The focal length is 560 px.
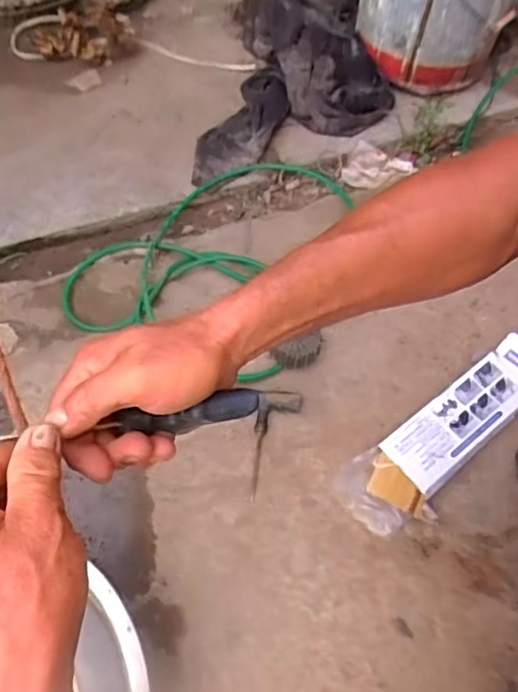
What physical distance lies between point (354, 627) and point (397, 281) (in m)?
0.423

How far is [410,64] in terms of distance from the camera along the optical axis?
3.384 ft

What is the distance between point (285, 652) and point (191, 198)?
2.275 ft

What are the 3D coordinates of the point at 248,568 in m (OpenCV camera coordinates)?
(-0.012, 0.251, 0.639)

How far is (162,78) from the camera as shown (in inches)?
45.11

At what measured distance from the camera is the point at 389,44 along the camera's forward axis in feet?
3.459

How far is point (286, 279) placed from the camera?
34.4 cm

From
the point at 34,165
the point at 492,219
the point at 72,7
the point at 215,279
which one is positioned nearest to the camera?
the point at 492,219

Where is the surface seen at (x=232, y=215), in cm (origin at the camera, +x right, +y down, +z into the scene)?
(-4.6, -22.7, 97.0)

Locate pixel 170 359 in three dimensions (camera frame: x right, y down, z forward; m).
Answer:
(-0.050, 0.008, 0.314)

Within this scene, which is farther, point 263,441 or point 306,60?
point 306,60

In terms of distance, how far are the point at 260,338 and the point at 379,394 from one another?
0.438 metres

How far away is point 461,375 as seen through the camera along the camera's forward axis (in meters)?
0.731

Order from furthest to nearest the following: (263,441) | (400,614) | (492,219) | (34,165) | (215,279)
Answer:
(34,165), (215,279), (263,441), (400,614), (492,219)

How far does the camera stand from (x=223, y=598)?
62.4cm

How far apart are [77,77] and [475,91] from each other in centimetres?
82.2

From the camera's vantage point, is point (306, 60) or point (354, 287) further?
point (306, 60)

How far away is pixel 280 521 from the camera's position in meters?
0.664

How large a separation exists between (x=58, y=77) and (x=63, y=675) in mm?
1172

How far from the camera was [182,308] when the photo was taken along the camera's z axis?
836 mm

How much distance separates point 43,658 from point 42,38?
1.241 m

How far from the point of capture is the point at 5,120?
42.39 inches

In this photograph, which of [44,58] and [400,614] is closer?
[400,614]
